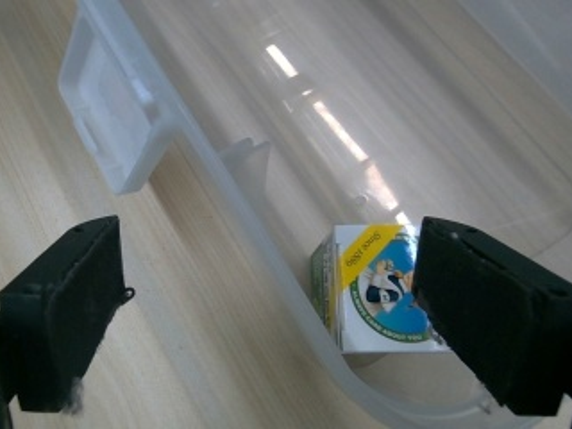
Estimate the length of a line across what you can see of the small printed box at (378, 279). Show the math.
Physical size ≈ 4.4 cm
Opposite edges: (377, 225), (380, 352)
Size in pixels = √((380 − 377)² + (352 − 225)²) = 127 px
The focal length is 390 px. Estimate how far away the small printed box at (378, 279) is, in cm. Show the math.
Distance from the camera = focal length × physical size ÷ size in pixels = 390 × 4.4 ÷ 127 = 13.5 cm
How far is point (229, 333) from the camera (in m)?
0.199
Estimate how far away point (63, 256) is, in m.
0.075
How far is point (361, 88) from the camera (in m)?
0.237
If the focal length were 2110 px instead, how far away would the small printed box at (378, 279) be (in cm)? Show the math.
Distance from the camera = focal length × physical size ÷ size in pixels = 2110 × 4.4 ÷ 127 = 73.1 cm
